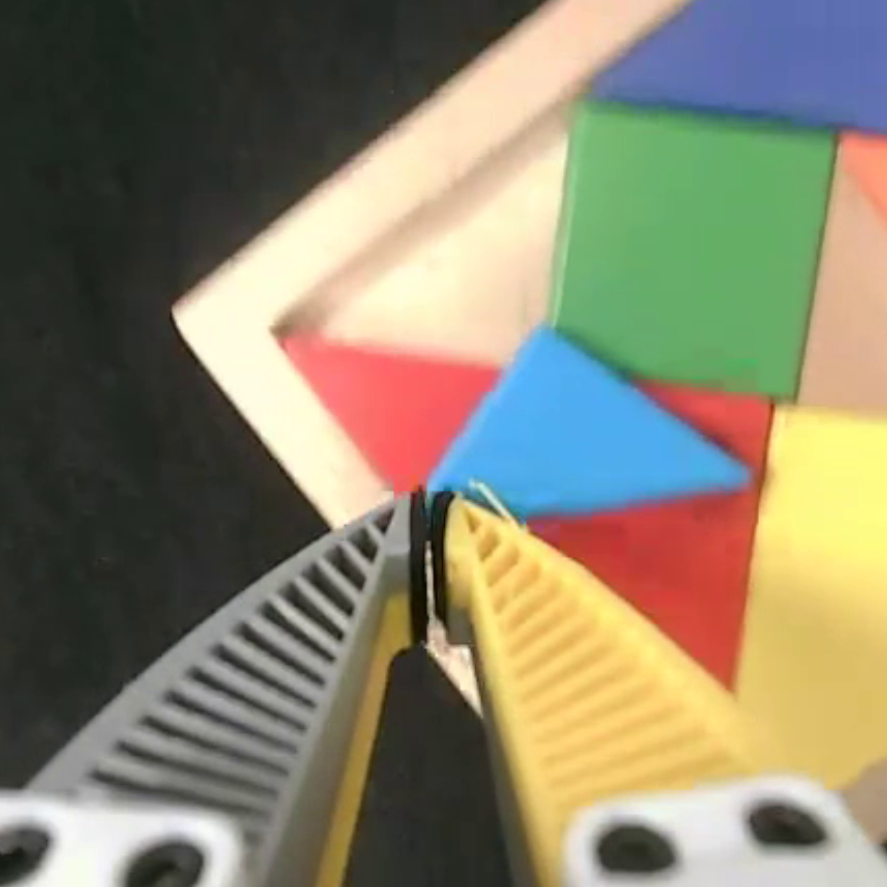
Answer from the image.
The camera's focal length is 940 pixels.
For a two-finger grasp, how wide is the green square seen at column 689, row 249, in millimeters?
roughly 36 millimeters

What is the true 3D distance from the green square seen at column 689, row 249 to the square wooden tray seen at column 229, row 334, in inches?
roughly 2.6 inches

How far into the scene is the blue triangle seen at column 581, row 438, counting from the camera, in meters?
roughly 0.128 meters

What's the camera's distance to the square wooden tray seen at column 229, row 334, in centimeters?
roughly 13.5 centimeters

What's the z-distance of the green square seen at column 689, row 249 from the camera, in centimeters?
roughly 13.1 centimeters

